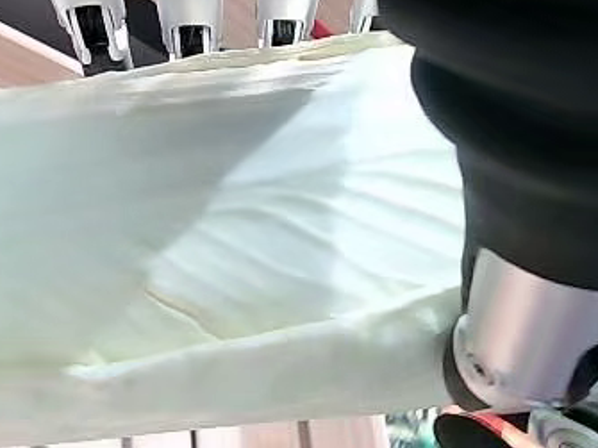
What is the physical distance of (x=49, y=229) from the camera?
0.366 feet

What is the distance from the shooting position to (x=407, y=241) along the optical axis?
117 millimetres

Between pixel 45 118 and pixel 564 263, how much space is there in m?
0.103

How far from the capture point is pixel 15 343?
10.5 cm

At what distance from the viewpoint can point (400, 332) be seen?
0.111 m

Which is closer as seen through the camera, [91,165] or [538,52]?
[538,52]

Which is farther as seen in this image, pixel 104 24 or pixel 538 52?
pixel 104 24

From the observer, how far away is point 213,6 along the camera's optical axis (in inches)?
5.68

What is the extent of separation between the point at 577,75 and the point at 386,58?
0.079 m

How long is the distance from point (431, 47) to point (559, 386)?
0.056 m

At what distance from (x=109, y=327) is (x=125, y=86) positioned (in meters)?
0.054

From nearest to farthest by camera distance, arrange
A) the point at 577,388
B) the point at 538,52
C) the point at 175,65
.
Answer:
the point at 538,52, the point at 577,388, the point at 175,65

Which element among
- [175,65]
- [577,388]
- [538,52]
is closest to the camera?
[538,52]

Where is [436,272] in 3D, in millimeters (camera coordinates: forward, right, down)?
(113, 27, 10)

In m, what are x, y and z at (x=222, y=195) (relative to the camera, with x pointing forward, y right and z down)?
(0.117, -0.017, -0.006)

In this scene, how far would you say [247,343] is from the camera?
0.108 metres

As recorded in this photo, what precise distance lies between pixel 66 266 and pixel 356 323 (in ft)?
0.195

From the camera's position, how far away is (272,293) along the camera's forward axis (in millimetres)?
110

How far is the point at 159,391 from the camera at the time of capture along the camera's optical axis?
0.350 ft

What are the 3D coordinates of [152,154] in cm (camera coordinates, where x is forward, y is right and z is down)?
(11.8, -3.2, -1.5)

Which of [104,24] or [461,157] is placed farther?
[104,24]

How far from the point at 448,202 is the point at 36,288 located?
0.283 feet

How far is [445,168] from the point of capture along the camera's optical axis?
12.1cm
